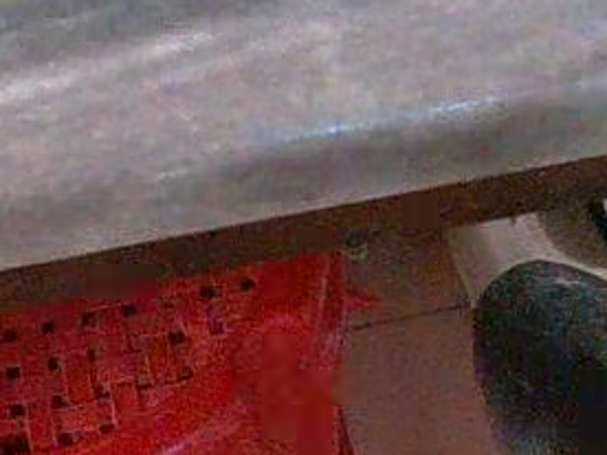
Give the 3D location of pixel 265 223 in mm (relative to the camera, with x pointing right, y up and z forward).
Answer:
(-5, 0, 123)

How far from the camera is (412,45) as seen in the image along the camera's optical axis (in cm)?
11.7

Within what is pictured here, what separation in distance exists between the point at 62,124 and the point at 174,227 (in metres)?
0.02

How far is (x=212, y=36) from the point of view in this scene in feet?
0.38

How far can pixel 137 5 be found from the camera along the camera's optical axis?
0.12m

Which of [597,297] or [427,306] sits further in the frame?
[427,306]

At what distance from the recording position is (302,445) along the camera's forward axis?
16.23 inches

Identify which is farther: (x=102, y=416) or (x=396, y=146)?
(x=102, y=416)

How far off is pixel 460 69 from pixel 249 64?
0.03 metres

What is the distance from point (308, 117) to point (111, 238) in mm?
29

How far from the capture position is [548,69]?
115 mm

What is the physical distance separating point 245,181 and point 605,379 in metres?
0.05

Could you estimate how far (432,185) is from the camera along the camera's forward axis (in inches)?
4.87

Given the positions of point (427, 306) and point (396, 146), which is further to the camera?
point (427, 306)

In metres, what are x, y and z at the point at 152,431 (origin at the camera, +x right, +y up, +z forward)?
(-0.061, -0.084, 0.355)

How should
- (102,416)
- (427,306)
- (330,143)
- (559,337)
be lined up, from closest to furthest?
(559,337) → (330,143) → (102,416) → (427,306)

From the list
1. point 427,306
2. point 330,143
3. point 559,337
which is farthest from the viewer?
point 427,306

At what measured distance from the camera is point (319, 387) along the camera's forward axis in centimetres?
40.6

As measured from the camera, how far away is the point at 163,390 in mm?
363

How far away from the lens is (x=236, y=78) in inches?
4.46

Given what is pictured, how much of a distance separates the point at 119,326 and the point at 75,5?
274mm

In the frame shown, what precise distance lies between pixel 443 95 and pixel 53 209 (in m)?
0.05

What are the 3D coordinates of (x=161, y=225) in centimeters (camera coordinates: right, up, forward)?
(-1.8, 0.0, 11.4)
